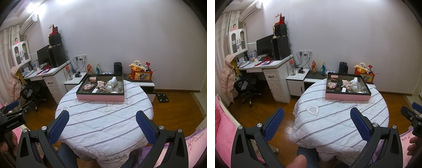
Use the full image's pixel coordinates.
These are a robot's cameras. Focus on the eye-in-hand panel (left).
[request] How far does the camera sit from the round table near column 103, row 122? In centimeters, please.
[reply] 33.9
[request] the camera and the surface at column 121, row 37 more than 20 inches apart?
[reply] Yes
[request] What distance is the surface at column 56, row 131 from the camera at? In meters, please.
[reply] 0.069
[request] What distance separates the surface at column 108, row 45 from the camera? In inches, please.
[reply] 45.6
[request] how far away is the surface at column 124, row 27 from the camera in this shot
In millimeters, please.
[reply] 928
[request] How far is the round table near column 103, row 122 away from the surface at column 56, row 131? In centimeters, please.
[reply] 29.7
